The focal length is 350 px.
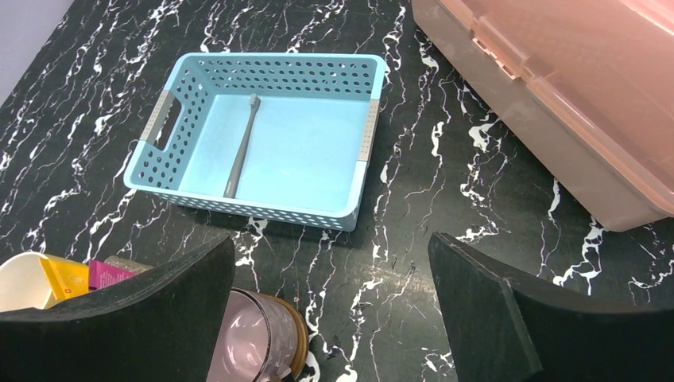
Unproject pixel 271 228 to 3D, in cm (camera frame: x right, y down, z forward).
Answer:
(-8.6, 4.4, 44.6)

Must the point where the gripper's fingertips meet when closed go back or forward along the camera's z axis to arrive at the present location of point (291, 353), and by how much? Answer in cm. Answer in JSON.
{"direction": "forward", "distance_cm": 18.4}

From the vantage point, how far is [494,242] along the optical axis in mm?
386

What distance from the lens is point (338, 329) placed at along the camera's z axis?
1.256 feet

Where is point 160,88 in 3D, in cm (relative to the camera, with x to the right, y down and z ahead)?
(-30.4, -18.2, 58.9)

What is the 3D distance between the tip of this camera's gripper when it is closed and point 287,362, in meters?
0.233

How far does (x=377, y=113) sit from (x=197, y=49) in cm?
40.6

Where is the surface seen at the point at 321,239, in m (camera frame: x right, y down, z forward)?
(-0.020, 0.055, 0.428)

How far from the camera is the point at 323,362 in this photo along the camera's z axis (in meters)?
0.373

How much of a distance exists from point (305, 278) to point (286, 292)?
0.028 m

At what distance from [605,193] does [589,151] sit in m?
0.051

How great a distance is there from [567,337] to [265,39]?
0.620 meters

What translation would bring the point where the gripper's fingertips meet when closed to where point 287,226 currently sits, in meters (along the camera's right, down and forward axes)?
(-0.057, 0.023, 0.294)

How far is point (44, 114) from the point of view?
0.624 m

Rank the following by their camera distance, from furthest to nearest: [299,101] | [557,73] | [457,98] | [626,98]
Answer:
[299,101], [457,98], [557,73], [626,98]

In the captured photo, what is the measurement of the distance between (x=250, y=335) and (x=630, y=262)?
1.319 feet

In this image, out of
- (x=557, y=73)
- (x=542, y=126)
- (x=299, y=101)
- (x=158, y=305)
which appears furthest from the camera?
(x=299, y=101)

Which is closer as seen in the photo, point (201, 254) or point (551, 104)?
point (201, 254)

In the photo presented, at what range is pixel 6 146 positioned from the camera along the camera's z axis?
2.007 ft

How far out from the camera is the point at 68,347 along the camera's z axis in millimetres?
56

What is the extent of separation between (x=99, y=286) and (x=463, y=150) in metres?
0.406

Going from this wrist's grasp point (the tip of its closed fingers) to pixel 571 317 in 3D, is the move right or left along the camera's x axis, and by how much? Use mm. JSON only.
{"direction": "right", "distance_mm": 49}

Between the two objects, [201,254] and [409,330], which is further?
[409,330]

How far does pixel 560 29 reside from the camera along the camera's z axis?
0.919 feet

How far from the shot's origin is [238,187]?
475 millimetres

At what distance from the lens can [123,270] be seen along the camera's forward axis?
289mm

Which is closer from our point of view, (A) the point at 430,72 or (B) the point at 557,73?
(B) the point at 557,73
